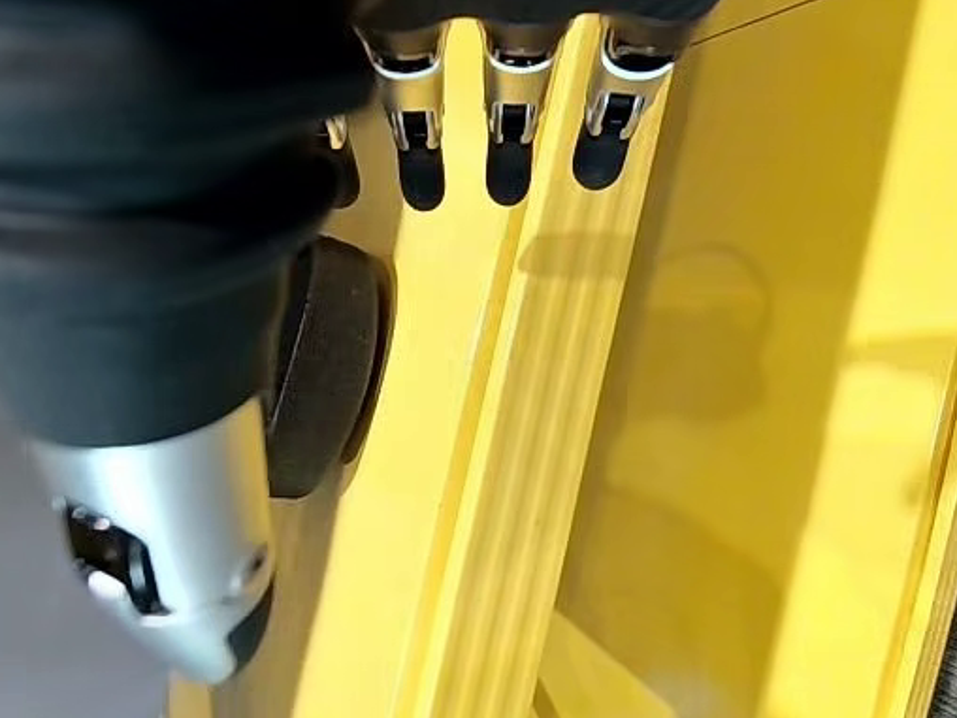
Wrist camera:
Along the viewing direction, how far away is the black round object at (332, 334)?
24.5 centimeters.
